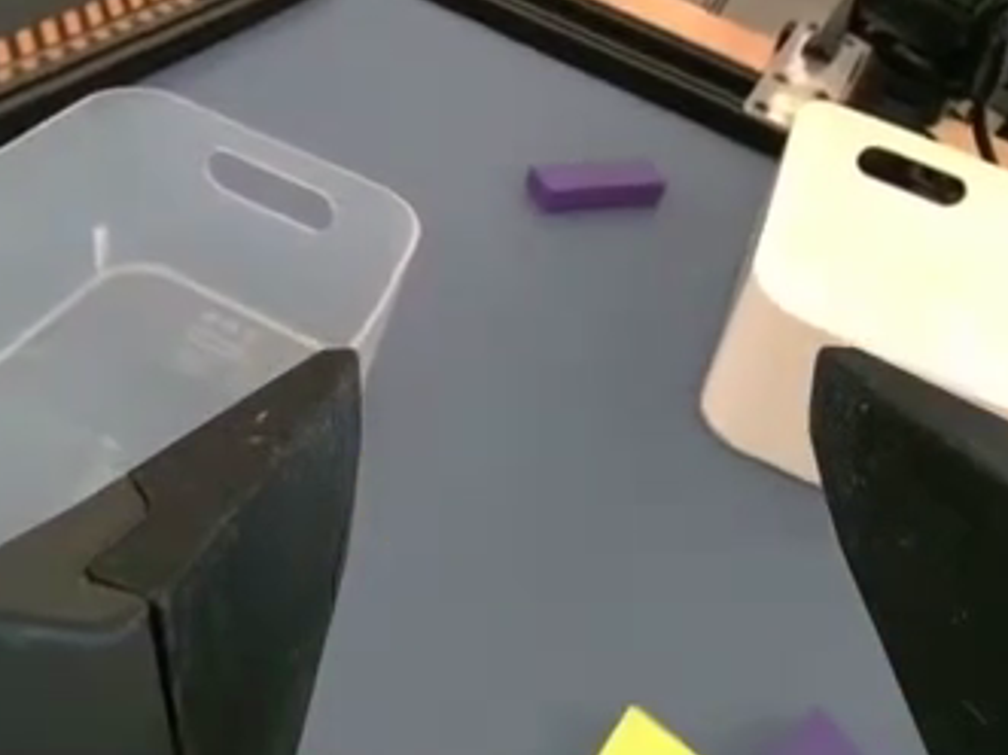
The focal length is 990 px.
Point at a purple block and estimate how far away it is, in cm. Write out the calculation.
Position in the image: (598, 187)
Endpoints: (525, 187), (665, 187)
Apparent size = 665 − 525 = 140 px
Physical size ≈ 7.8 cm
Depth = focal length × physical size / apparent size = 990 × 7.8 / 140 = 55.2 cm
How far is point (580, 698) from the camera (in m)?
0.318
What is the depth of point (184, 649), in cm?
6.2
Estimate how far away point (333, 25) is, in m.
0.627
